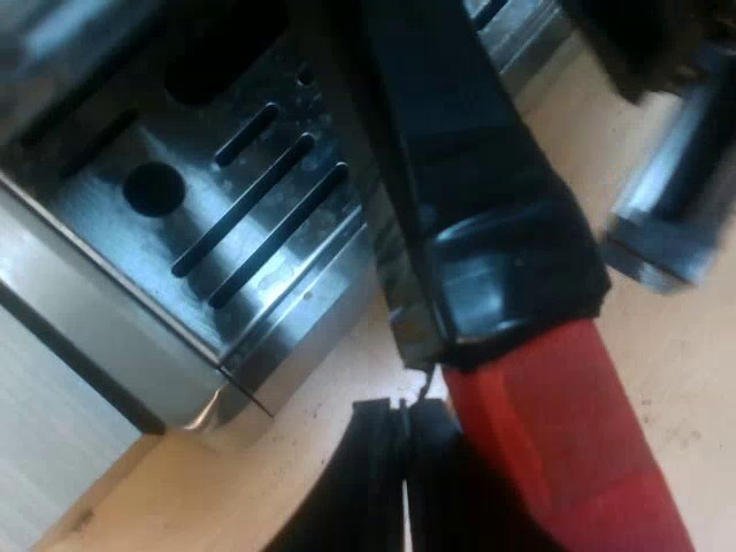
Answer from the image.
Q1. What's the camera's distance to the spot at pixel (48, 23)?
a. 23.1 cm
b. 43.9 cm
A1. a

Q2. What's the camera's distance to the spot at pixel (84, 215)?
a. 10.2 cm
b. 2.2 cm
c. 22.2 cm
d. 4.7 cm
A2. c

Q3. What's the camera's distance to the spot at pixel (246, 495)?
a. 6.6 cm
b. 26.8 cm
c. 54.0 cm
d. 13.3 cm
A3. b

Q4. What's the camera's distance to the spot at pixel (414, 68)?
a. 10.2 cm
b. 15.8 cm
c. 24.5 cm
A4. a

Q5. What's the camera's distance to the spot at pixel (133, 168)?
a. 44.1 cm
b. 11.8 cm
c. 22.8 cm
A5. c

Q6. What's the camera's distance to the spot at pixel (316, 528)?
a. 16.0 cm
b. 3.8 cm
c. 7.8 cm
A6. c

